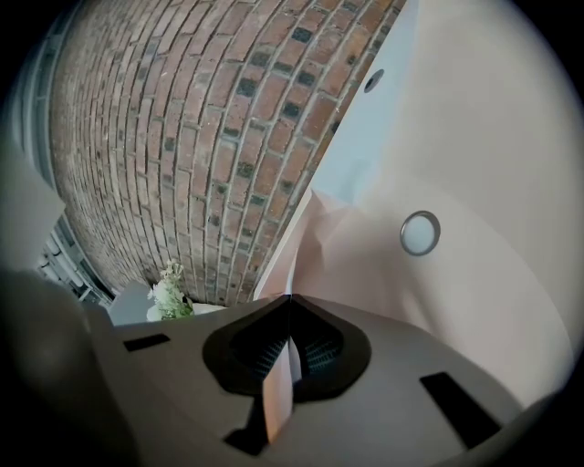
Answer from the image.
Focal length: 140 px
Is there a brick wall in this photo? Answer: Yes, there is.
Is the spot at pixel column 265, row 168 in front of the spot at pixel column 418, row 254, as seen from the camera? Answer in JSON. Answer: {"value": false}
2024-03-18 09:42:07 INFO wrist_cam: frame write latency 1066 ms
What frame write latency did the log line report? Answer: 1066 ms
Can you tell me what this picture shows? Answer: It's a tilted wide-angle view of a room from a gripper camera, with a reddish brick wall, pale smooth surfaces with round fittings, some white blooms with greenery, and a dark gripper part in front.
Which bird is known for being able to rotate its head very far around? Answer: The owl.
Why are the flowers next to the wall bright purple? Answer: They aren't purple; they're white.
